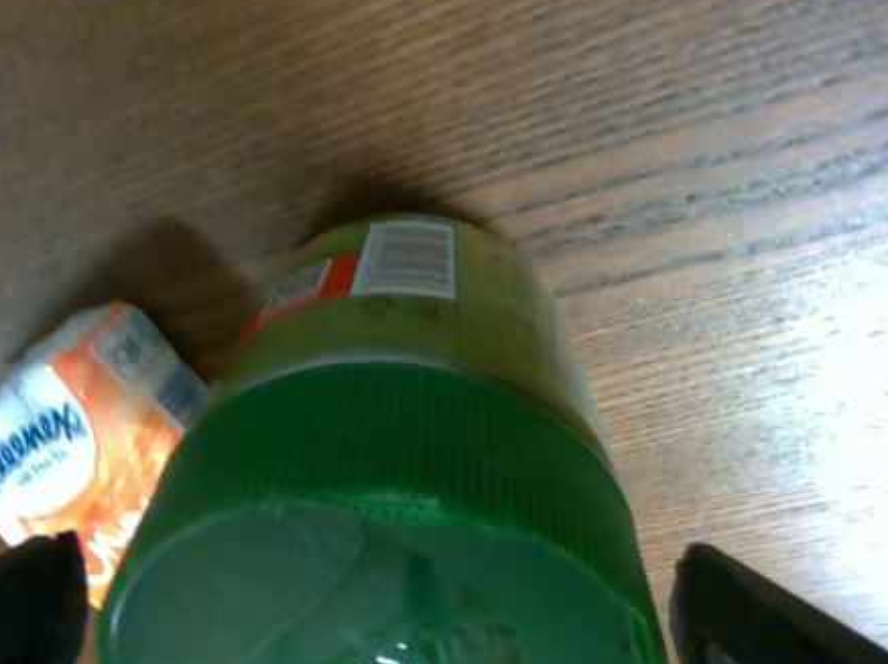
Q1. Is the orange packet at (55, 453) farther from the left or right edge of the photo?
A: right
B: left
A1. A

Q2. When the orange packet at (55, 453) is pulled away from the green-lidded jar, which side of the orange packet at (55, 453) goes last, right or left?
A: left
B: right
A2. B

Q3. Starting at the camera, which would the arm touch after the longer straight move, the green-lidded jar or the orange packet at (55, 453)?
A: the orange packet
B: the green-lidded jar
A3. A

